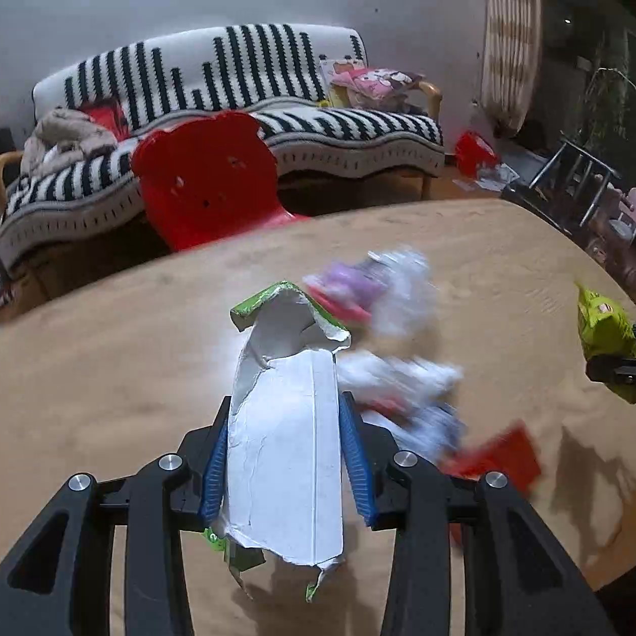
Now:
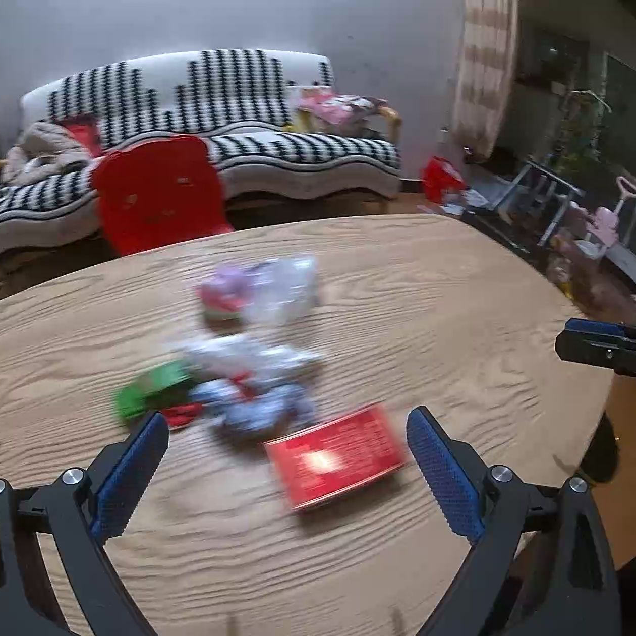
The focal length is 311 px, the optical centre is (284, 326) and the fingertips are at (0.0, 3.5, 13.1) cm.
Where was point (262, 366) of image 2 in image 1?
[414, 390]
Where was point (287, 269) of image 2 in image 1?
[413, 273]
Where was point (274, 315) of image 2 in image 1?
[403, 325]
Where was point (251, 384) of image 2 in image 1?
[405, 409]
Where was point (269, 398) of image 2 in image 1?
[424, 423]
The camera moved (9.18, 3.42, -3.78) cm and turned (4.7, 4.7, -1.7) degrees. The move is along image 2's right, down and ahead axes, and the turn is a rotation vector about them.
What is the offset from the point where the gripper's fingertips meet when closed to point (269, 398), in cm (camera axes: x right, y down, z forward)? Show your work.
In image 1: (424, 423)
Lens distortion: too large to triangulate
Depth by eye ≈ 22.7 cm
Right of the camera = (x − centre x) × depth / focal length = (269 − 284) × 22.7 / 311 = -1.1 cm
Down from the camera = (y − centre y) × depth / focal length = (398 − 326) × 22.7 / 311 = 5.3 cm
From the fingertips = (right, down, depth) − fingertips = (-1.1, 5.3, 22.7) − (0.0, 3.5, 13.1) = (-1.1, 1.8, 9.6) cm
Between the fingers? no
